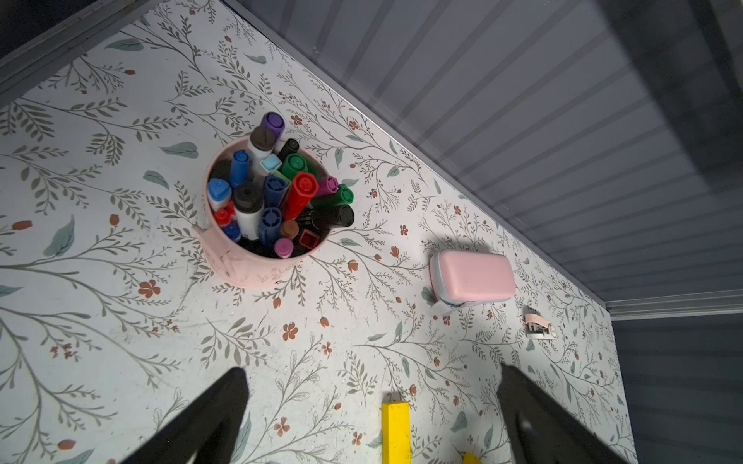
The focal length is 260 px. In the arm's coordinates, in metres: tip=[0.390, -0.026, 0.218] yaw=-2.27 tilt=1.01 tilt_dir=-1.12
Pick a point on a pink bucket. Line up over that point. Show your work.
Pink bucket: pixel (246, 269)
Where the gripper would land: (260, 365)
Offset right in the picture ≈ -0.036 m
Offset up in the picture ≈ 0.063 m
Picture right, in the arm's axes = (cos(yaw), sin(yaw)) = (cos(-2.27), sin(-2.27)) = (-0.644, -0.765)
Picture up, in the arm's axes = (-sin(yaw), cos(yaw)) = (0.765, -0.644)
Move = offset right * picture right + offset up * picture up = -0.036 * (-0.644, -0.765) + 0.063 * (0.765, -0.644) = (0.071, -0.013) m
New position = tip + move = (0.390, -0.026) + (0.071, -0.013) = (0.461, -0.039) m
Distance to move = sqrt(0.071^2 + (-0.013)^2) = 0.072 m
Lined up already (within 0.02 m)? 0.072 >= 0.02, so no
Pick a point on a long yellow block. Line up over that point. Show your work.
Long yellow block: pixel (396, 411)
Where the gripper would land: (260, 365)
Offset right in the picture ≈ 0.147 m
Offset up in the picture ≈ -0.046 m
Picture right, in the arm's axes = (cos(yaw), sin(yaw)) = (cos(-2.27), sin(-2.27)) = (-0.644, -0.765)
Picture up, in the arm's axes = (-sin(yaw), cos(yaw)) = (0.765, -0.644)
Move = offset right * picture right + offset up * picture up = 0.147 * (-0.644, -0.765) + (-0.046) * (0.765, -0.644) = (-0.130, -0.083) m
New position = tip + move = (0.390, -0.026) + (-0.130, -0.083) = (0.260, -0.109) m
Distance to move = sqrt((-0.130)^2 + (-0.083)^2) = 0.154 m
Lined up already (within 0.02 m)? 0.154 >= 0.02, so no
